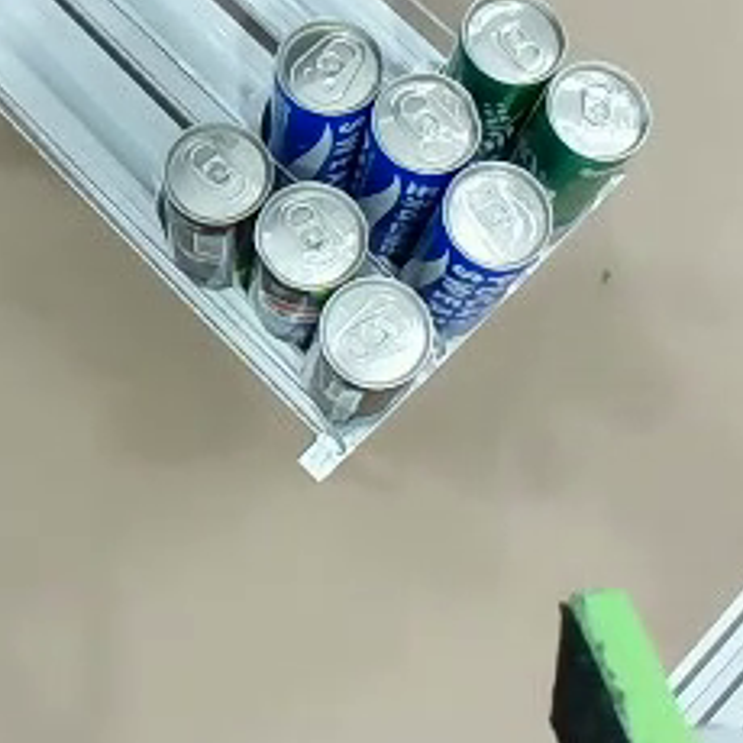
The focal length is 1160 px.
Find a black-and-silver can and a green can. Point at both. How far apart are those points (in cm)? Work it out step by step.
Black-and-silver can: at (221, 172), depth ≈ 53.9 cm
Green can: at (592, 121), depth ≈ 53.3 cm
Offset across the image ≈ 17.8 cm
Depth offset = 53.9 − 53.3 = 0.6 cm
Total distance = √(offset across the image² + depth offset²) = √(17.8² + 0.6²) = 17.8 cm
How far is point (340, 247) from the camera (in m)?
0.528
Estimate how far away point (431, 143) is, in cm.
52.7
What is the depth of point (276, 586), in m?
0.605
